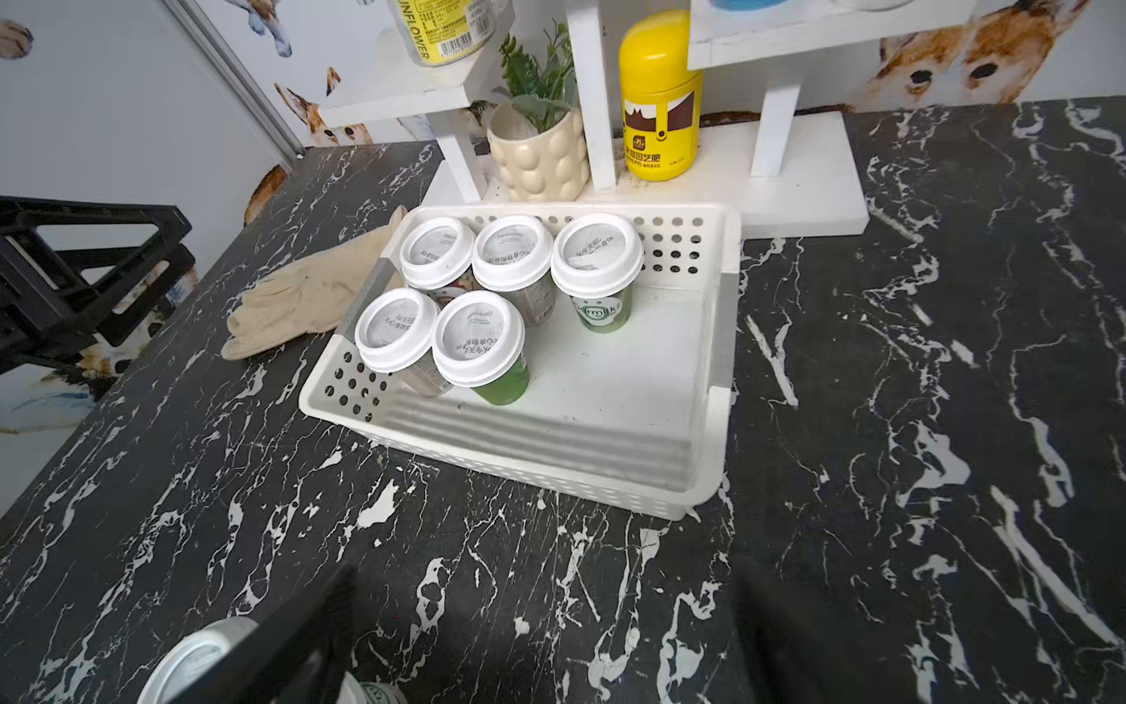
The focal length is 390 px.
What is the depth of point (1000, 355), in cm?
26.9
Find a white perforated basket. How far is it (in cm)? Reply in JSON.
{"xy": [611, 431], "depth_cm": 30.8}
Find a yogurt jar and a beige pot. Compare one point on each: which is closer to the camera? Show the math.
Yogurt jar: at (596, 253), depth ≈ 30.8 cm
Beige pot: at (545, 167), depth ≈ 38.8 cm
Depths: 30.8 < 38.8
Closer to the camera: yogurt jar
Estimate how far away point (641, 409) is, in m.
0.311
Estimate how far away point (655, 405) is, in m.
0.310
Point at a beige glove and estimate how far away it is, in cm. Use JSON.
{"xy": [299, 299], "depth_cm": 48.4}
